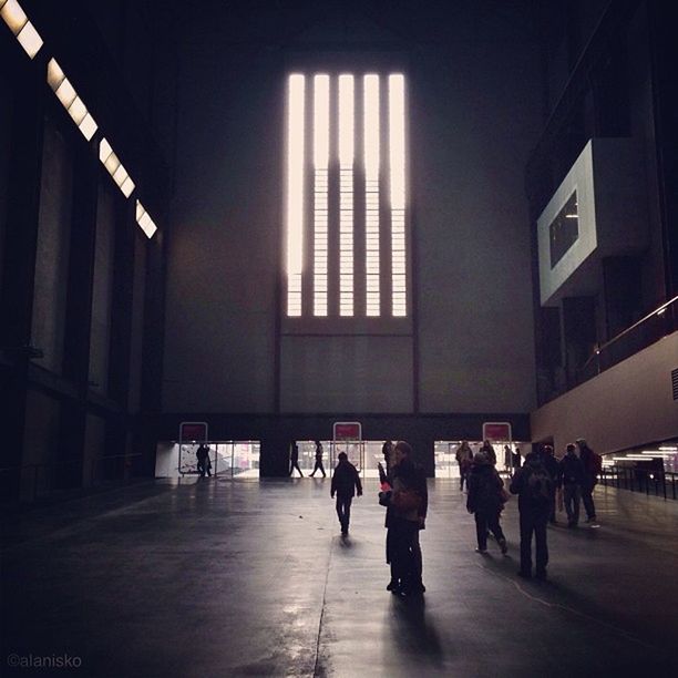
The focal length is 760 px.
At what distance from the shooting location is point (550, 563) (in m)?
9.92

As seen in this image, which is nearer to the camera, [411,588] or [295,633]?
[295,633]

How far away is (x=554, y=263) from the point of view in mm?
31422

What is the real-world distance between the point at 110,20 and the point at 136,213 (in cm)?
777

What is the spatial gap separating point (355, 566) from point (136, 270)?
26.3 meters

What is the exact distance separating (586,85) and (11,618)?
27.2m

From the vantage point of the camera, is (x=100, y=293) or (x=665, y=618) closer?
(x=665, y=618)

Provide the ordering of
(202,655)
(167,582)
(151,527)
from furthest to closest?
1. (151,527)
2. (167,582)
3. (202,655)

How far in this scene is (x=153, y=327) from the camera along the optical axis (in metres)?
35.3

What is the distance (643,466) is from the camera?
26562 mm

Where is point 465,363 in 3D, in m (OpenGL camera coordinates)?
(5.91, -1.16, -35.47)

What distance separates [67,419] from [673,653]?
75.2 feet

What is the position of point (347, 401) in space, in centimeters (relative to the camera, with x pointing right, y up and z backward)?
(39, -292, -3553)

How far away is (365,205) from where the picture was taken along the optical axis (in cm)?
3606

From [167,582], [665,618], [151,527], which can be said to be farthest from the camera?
[151,527]

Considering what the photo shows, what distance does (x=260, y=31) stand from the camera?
37438 mm

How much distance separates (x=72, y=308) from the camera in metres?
26.1

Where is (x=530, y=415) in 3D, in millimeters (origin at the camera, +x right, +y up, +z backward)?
(8833, -3559, -35188)

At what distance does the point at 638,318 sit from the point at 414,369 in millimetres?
11991

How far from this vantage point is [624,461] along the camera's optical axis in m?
27.7

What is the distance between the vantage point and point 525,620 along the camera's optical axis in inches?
266

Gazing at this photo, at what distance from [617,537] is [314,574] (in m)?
5.85

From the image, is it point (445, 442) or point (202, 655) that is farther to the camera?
point (445, 442)
